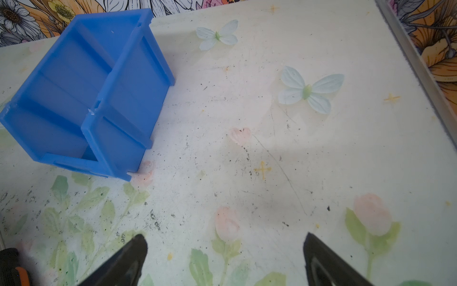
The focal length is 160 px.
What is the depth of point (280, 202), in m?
0.22
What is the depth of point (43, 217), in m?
0.27
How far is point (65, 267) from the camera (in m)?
0.24
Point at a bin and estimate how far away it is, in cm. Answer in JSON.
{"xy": [81, 86], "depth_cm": 29.3}
